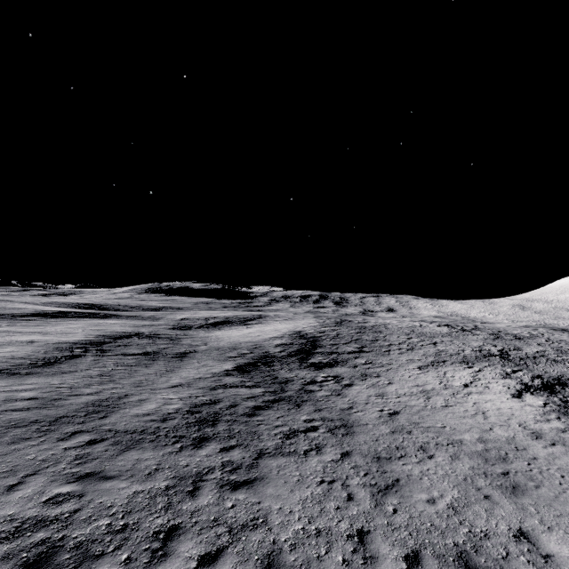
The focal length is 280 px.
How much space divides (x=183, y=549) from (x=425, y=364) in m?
24.2

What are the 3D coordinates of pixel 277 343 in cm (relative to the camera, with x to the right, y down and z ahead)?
(-69, 609, 2931)

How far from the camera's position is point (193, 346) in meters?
26.2

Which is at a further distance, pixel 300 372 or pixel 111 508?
pixel 300 372

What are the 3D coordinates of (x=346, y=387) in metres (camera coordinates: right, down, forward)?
(3.97, 6.60, 18.28)

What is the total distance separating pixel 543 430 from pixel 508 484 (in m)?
6.68

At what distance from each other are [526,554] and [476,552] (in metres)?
1.17

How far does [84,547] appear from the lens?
17.5ft

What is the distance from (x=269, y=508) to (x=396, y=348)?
86.1ft

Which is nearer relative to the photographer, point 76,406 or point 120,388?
point 76,406

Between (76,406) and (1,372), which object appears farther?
(1,372)

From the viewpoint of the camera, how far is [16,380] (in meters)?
13.8

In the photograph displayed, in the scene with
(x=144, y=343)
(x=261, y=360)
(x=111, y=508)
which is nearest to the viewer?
(x=111, y=508)

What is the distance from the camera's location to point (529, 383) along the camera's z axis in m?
20.9

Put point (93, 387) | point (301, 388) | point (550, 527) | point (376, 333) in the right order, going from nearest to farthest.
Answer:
point (550, 527) → point (93, 387) → point (301, 388) → point (376, 333)

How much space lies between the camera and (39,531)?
18.3 feet

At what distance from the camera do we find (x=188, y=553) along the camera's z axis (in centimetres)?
546

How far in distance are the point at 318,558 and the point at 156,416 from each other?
8161 mm

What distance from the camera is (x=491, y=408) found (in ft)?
52.0

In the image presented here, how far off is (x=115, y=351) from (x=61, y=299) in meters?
74.2

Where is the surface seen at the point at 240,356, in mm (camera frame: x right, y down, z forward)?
(-3708, 6030, 23969)

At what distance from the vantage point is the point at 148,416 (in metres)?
11.3

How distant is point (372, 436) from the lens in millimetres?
11648
